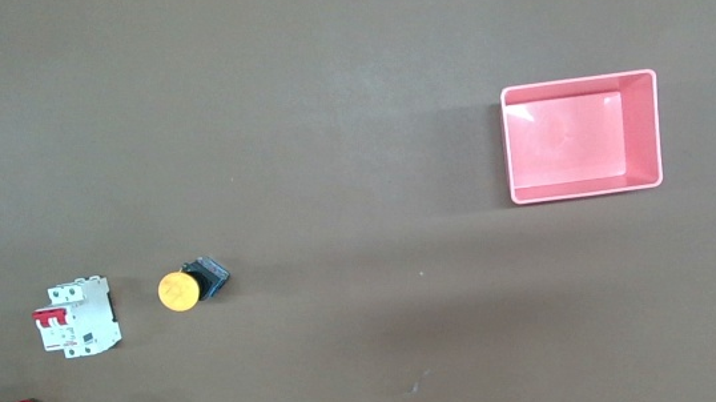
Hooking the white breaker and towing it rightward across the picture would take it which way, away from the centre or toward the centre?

toward the centre

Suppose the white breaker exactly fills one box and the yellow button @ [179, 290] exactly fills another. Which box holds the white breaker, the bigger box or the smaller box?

the bigger box

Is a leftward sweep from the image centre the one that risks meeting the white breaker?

yes

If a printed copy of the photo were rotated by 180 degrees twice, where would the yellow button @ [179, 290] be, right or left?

left

